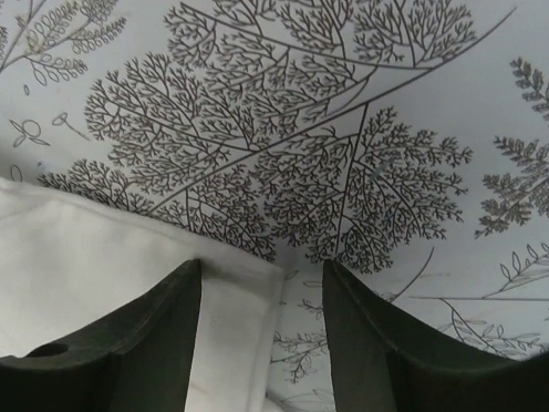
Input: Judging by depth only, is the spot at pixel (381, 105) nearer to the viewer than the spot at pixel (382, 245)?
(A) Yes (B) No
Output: (A)
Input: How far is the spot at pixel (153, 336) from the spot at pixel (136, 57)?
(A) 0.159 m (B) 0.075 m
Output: (B)
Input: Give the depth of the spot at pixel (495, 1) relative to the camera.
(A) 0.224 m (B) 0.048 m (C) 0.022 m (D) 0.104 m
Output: (D)
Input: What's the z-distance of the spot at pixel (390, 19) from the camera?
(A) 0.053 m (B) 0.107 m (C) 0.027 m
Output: (B)
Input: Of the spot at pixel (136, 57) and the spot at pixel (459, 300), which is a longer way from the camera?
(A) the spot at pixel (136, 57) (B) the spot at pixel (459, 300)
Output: (B)
